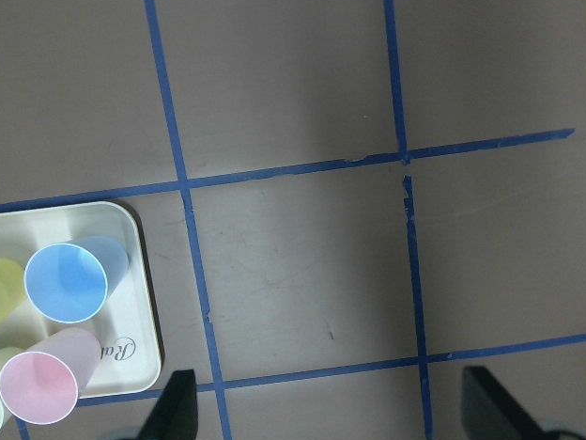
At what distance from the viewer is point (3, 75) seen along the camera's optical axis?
448 mm

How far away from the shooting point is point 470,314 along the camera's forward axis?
0.503 m

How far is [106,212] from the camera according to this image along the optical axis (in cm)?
46.9

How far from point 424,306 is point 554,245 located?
16.1 centimetres

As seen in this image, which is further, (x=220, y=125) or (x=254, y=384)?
(x=254, y=384)

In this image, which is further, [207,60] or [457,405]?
[457,405]

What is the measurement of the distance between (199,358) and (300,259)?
0.548 ft

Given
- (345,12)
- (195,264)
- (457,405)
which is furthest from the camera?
(457,405)

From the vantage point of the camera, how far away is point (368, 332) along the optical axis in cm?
50.5

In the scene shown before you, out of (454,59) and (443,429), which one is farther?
(443,429)

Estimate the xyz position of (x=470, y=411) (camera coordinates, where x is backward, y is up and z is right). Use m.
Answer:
(-0.138, -0.061, 0.056)

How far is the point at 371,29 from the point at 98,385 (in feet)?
1.636

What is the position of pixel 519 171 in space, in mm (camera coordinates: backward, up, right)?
(-474, 53, 248)

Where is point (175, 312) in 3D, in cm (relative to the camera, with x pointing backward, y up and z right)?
(-49.7, -10.6, -13.5)

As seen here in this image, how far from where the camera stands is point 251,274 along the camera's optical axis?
490mm

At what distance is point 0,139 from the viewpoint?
1.506 feet

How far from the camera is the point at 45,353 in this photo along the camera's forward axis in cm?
41.3

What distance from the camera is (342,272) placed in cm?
49.1

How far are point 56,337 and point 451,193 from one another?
44.8 centimetres

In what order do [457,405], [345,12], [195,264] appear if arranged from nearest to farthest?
[345,12], [195,264], [457,405]

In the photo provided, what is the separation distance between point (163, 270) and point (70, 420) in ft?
0.730

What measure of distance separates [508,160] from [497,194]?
0.038m

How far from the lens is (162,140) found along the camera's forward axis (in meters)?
0.462
